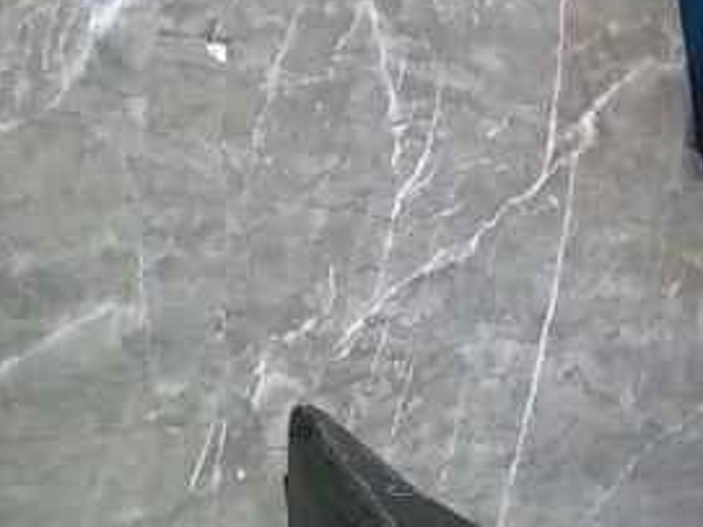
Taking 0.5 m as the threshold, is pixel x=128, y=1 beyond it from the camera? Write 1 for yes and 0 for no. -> 0
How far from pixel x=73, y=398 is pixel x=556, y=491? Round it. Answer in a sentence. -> The actual distance between pixel x=556, y=491 and pixel x=73, y=398 is close to 0.25 m.
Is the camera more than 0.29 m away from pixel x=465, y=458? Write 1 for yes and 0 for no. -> 1
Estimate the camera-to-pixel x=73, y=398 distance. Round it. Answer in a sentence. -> Relative to the camera, pixel x=73, y=398 sits at a depth of 0.32 m.
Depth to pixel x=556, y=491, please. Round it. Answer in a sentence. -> Along the camera's viewing axis, pixel x=556, y=491 is 0.49 m out.
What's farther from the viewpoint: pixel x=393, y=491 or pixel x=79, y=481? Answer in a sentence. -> As for pixel x=393, y=491 and pixel x=79, y=481, the farther away is pixel x=79, y=481.
